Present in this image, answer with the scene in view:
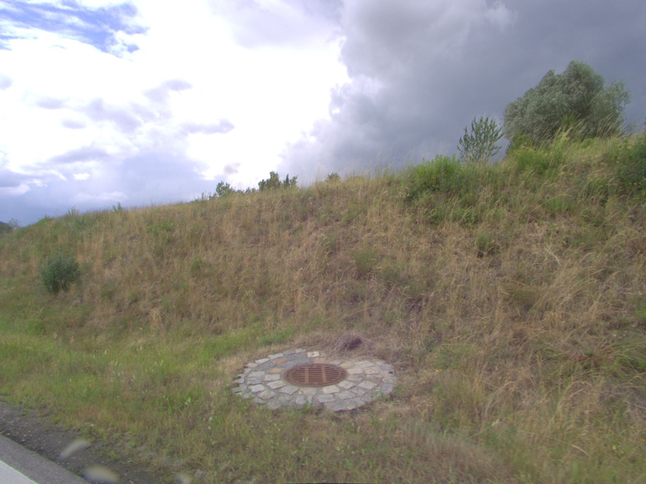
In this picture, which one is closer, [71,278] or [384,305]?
[384,305]

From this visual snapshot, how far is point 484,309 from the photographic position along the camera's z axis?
5.92m

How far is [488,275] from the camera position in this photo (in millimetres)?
6440

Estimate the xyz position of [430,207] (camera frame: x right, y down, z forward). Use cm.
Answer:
(236, -72, 870)

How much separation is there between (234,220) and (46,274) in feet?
19.3

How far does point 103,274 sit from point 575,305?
39.3ft

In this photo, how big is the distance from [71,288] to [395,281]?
10.1m

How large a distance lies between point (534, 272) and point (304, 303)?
3.88 m

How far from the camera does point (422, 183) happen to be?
9.20m

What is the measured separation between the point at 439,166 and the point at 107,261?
1070 cm

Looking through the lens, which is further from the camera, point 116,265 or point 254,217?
point 116,265

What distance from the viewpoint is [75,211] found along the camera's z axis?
20.4m

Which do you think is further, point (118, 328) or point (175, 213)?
point (175, 213)

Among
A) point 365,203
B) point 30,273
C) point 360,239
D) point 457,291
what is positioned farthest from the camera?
point 30,273

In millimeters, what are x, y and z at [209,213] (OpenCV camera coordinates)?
(-3714, -879, 13088)

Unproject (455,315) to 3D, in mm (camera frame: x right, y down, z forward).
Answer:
(1957, 1041, 5814)

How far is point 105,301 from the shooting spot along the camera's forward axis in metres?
10.1

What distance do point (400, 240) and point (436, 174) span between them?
7.53 feet

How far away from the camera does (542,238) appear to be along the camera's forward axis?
22.0 feet

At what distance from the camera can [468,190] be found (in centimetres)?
878

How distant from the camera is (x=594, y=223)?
6.65m

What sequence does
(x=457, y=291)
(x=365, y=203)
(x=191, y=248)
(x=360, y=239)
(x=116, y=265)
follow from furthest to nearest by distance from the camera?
1. (x=116, y=265)
2. (x=191, y=248)
3. (x=365, y=203)
4. (x=360, y=239)
5. (x=457, y=291)

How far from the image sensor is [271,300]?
303 inches
